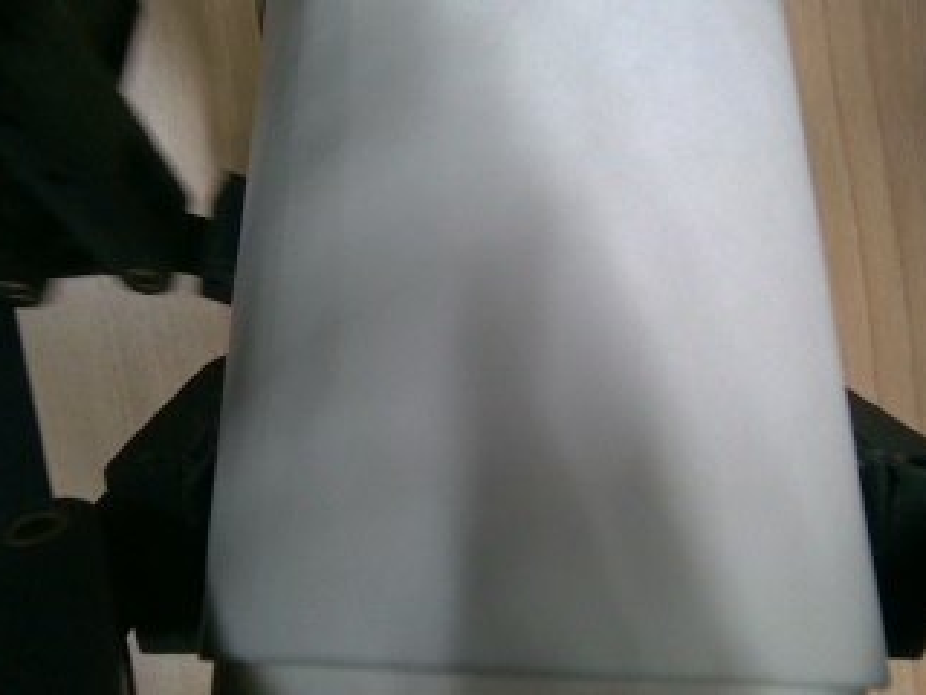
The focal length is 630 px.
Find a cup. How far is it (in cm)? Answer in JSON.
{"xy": [531, 334], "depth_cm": 5.7}
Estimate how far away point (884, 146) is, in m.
0.166
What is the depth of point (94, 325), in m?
0.165
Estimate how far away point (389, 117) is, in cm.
6.3
